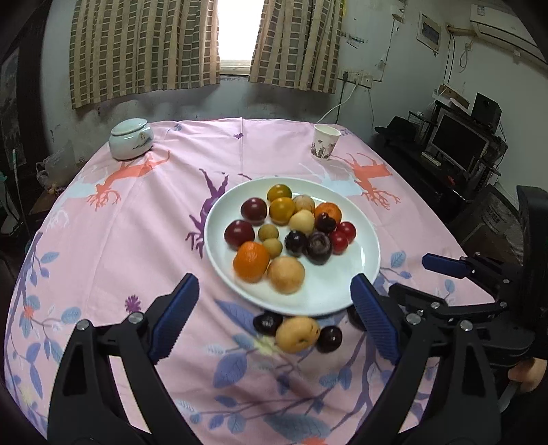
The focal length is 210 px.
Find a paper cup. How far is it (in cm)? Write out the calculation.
Location: (325, 142)
Edges: (313, 136), (334, 147)
Span in pixels = √((334 - 313)² + (147 - 136)²) = 24 px
Actual span ≈ 5.9 cm
Depth = focal length × actual span / span in pixels = 210 × 5.9 / 24 = 51.6 cm
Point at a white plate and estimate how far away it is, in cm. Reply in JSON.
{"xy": [343, 294], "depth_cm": 24.8}
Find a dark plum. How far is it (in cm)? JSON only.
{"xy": [268, 323], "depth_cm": 20.4}
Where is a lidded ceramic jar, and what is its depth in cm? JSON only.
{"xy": [131, 138], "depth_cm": 41.6}
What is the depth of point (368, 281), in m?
0.100
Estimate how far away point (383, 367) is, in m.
0.181
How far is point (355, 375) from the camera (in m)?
0.176
